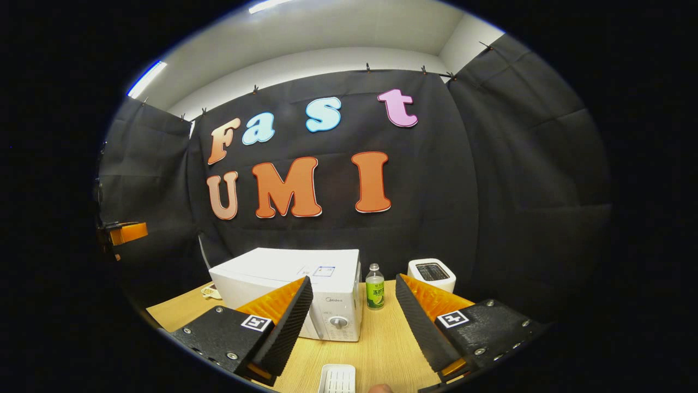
Operator: Which of these is closer to the viewer: pixel (287, 81) or the green-labelled bottle located at (374, 287)?
Robot: The green-labelled bottle located at (374, 287) is in front.
Operator: Which sits further from the lens, pixel (288, 238) or the white toaster located at (432, 273)?
Robot: My answer is pixel (288, 238).
Operator: What's the distance from my viewpoint to pixel (354, 241), in inches?
Robot: Looks like 31.9 inches.
Operator: Find the depth of pixel (323, 295). (Unit: inches)
Robot: Approximately 12.5 inches.
Operator: If you stretched a string from the green-labelled bottle located at (374, 287) straight to the white toaster located at (432, 273), how long would it be, in inches?
Robot: Close to 7.6 inches.
